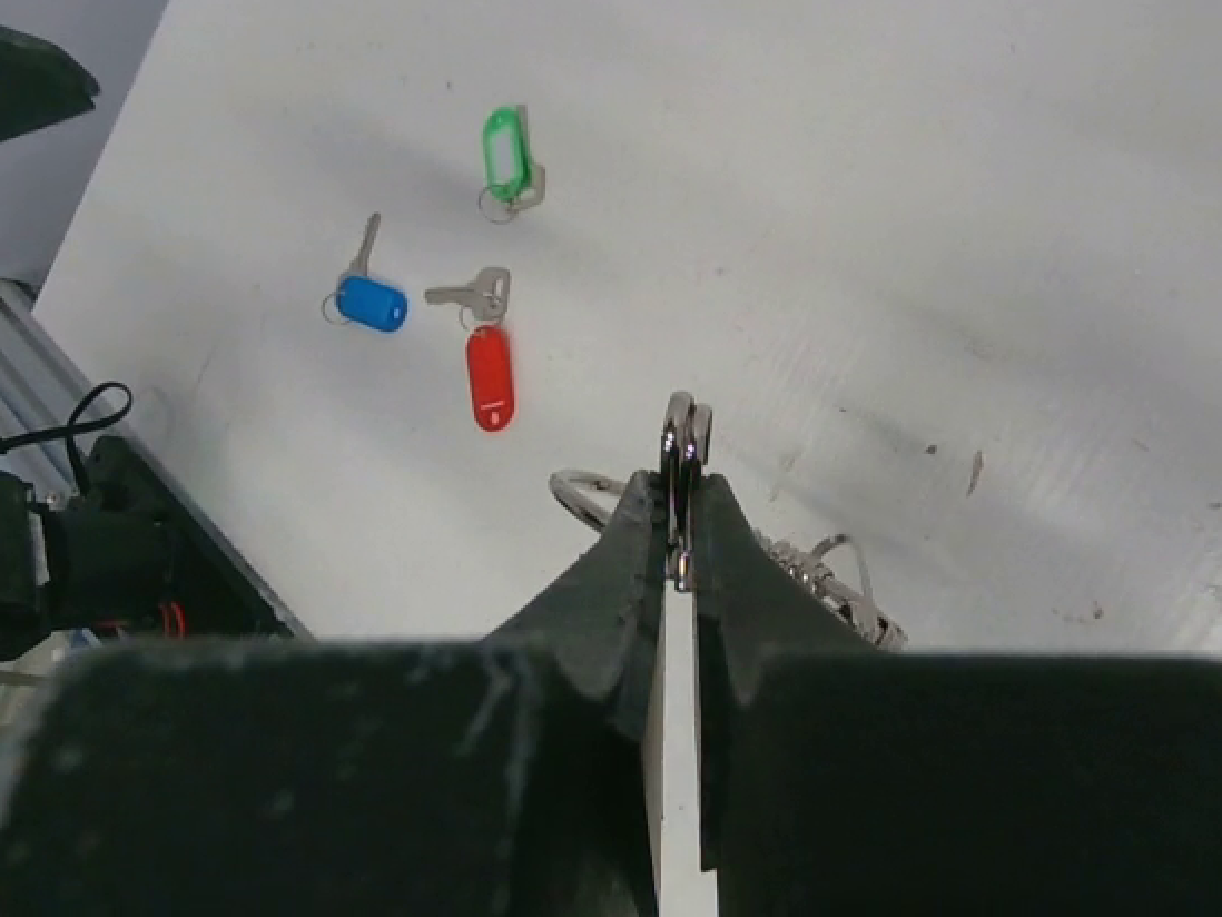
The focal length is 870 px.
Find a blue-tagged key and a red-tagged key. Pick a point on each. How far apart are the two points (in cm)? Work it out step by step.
Blue-tagged key: at (379, 306), depth ≈ 43.2 cm
Red-tagged key: at (488, 350), depth ≈ 39.3 cm
Offset across the image ≈ 6.9 cm
Depth offset = 43.2 - 39.3 = 3.9 cm
Total distance = √(offset across the image² + depth offset²) = √(6.9² + 3.9²) = 7.9 cm
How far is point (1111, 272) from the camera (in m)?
0.280
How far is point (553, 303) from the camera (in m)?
0.387
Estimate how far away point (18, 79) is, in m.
0.186
